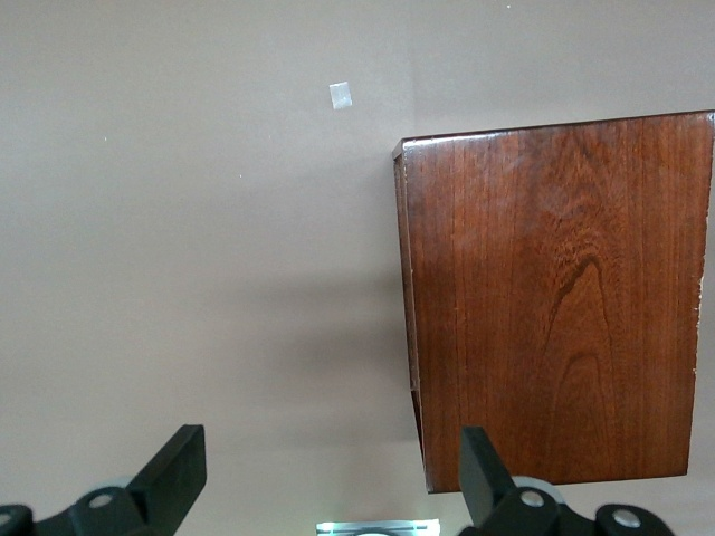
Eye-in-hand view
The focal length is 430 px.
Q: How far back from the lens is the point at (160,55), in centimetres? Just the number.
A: 54.0
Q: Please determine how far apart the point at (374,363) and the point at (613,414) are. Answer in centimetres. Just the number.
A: 30.8
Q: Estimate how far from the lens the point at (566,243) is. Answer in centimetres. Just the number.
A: 37.6
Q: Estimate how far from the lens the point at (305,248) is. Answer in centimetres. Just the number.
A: 59.1
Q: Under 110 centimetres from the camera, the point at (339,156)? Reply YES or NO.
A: YES
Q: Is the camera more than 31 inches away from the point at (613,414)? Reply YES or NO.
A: NO
